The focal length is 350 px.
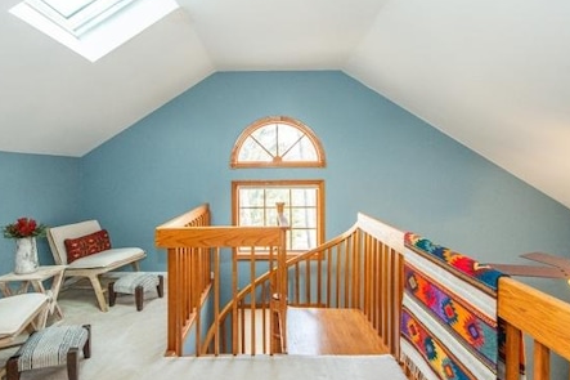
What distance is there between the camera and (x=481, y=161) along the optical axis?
4746 mm

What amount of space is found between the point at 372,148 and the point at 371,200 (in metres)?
0.68

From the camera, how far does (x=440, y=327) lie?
5.94ft

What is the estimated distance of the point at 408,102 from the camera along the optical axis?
4.41 metres

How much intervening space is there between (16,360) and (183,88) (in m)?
3.39

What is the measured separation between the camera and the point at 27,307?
2.27 m

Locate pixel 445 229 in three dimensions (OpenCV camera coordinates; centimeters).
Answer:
(210, 51, 479)

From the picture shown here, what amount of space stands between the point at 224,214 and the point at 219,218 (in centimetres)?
9

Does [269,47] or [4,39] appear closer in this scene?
[4,39]

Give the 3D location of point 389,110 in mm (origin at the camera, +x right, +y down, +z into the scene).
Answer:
(1372, -1074, 4727)

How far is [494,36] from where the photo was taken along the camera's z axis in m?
2.42

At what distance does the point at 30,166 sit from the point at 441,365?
412cm

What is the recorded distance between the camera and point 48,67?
2.52m

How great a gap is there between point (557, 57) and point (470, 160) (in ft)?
8.50

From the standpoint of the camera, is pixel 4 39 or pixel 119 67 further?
pixel 119 67

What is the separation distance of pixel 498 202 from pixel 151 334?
443 cm

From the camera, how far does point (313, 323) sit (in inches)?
134

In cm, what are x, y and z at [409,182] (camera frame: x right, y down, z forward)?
(163, -11, 475)

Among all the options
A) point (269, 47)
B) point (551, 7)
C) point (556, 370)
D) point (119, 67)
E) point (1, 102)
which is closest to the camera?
point (551, 7)

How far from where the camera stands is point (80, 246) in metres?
3.82

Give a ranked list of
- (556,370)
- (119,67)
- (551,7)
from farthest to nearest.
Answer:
(556,370), (119,67), (551,7)

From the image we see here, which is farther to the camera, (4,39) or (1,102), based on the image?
(1,102)

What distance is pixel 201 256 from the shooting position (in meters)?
3.14
